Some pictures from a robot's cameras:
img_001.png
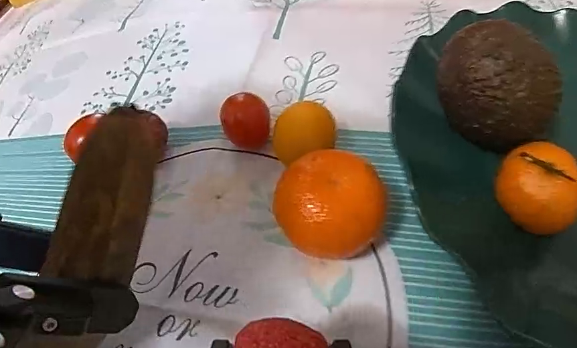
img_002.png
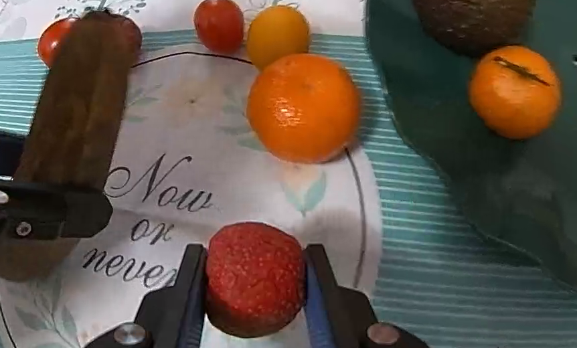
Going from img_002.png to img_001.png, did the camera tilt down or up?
up
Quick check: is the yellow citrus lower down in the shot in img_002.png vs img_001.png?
no
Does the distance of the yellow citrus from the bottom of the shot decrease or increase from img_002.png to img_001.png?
decrease
